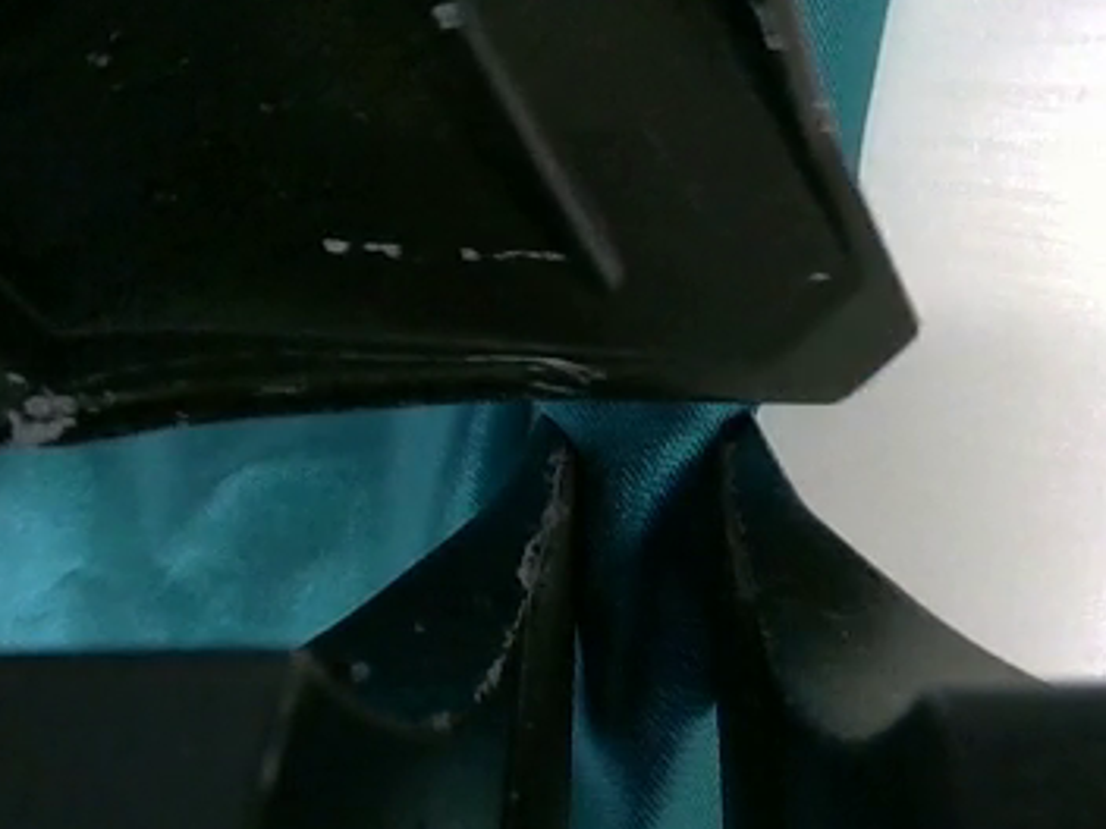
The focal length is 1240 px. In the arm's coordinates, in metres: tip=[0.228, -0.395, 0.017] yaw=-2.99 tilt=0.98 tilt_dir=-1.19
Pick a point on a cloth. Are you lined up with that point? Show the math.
Cloth: at (246, 532)
Where the gripper would land if lowered straight down: (644, 439)
Error right in the image: about -0.064 m
Error up in the image: about -0.016 m
Image right, in the arm's axes = (cos(yaw), sin(yaw)) = (cos(-2.99), sin(-2.99)) = (-0.989, -0.151)
Image up, in the arm's axes = (-sin(yaw), cos(yaw)) = (0.151, -0.989)
Move = error right * image right + error up * image up = -0.064 * (-0.989, -0.151) + (-0.016) * (0.151, -0.989) = (0.061, 0.025) m
New position = tip + move = (0.228, -0.395) + (0.061, 0.025) = (0.289, -0.370) m
Distance to move = sqrt(0.061^2 + 0.025^2) = 0.066 m
Lined up (within 0.02 m)? 0.066 >= 0.02, so no
